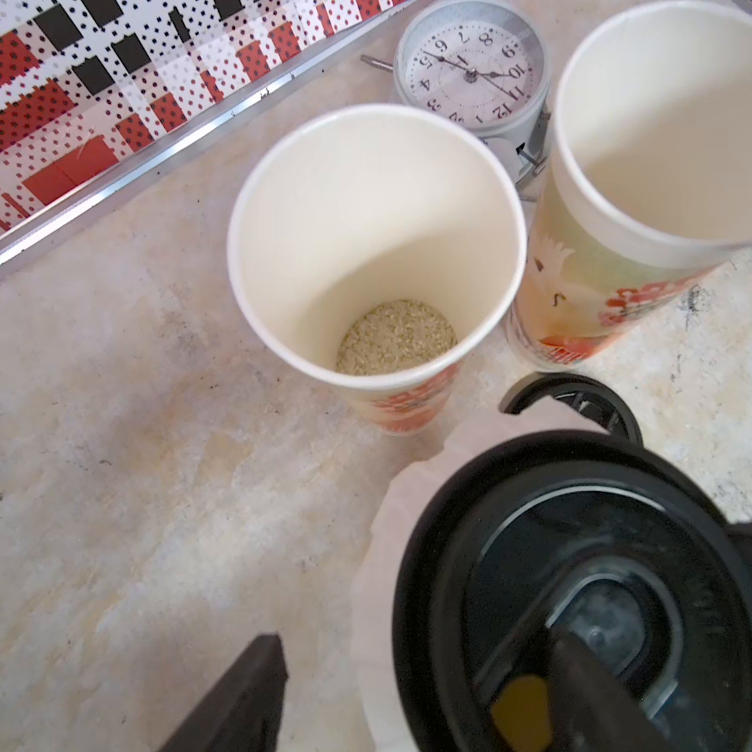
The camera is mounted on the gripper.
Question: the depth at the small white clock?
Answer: 0.31 m

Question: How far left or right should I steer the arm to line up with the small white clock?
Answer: right by 0.04 m

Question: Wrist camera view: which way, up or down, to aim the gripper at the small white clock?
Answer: up

